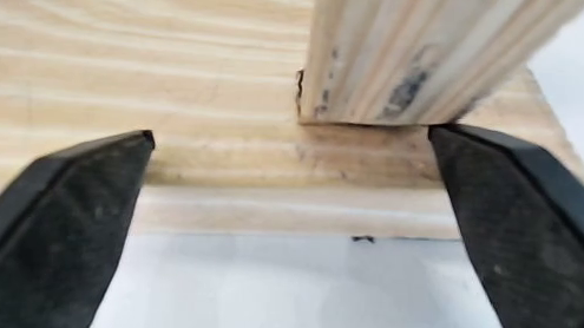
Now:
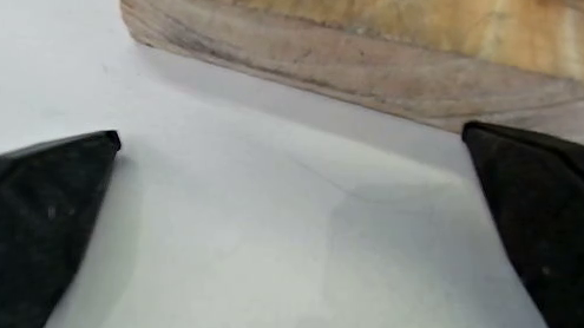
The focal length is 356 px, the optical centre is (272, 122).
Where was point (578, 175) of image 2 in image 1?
on the gripper
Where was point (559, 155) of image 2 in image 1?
on the gripper
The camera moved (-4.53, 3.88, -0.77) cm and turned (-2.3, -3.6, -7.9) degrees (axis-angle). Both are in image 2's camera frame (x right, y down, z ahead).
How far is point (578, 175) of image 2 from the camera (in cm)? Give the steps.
Same point in image 1: it moves with the camera, so can't triangulate
Depth ≈ 6.0 cm
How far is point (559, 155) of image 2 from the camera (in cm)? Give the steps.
Same point in image 1: it moves with the camera, so can't triangulate
Depth ≈ 6.5 cm
